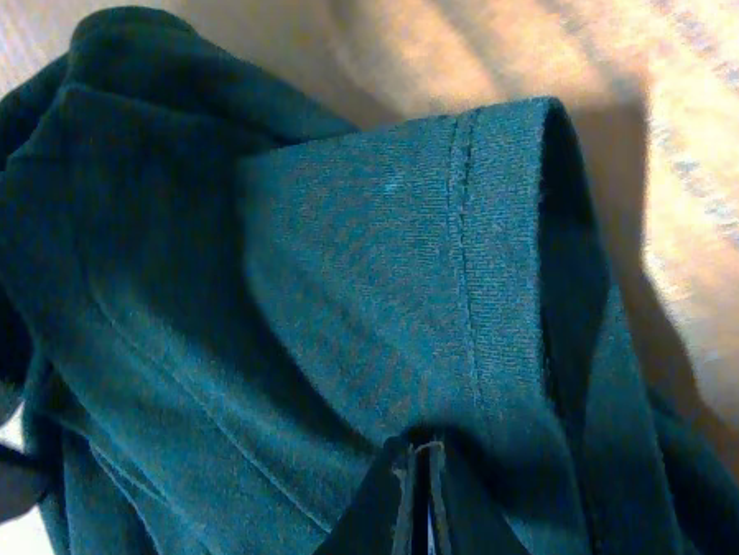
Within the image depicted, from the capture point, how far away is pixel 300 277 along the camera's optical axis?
10.1cm

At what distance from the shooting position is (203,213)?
0.372ft

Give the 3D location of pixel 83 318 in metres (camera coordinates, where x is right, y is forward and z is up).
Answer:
(-0.061, 0.121, -0.009)

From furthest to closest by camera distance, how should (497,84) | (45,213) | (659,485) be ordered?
(45,213) → (497,84) → (659,485)

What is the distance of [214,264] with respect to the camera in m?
0.111

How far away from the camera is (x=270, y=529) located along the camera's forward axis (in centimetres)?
10.3

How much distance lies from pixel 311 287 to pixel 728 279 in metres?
0.069

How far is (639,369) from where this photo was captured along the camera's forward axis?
82 millimetres

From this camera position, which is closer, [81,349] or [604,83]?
[604,83]

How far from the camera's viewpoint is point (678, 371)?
0.079 m

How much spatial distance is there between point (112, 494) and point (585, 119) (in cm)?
13.1

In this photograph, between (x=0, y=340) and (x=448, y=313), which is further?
(x=0, y=340)

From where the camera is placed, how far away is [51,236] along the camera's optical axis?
121mm

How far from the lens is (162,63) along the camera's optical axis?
0.119 meters

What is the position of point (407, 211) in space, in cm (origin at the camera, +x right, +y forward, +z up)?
(0.6, 8.5, 1.0)

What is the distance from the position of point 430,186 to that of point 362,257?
0.058 feet

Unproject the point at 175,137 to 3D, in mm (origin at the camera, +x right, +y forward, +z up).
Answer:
(-40, 116, 29)

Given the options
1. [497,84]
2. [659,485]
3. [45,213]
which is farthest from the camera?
[45,213]

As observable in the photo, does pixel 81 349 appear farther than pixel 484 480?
Yes

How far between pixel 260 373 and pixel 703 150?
0.281 feet

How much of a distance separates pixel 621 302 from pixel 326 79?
0.254 ft

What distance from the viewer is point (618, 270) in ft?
0.278

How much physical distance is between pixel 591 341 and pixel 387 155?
4.4 centimetres
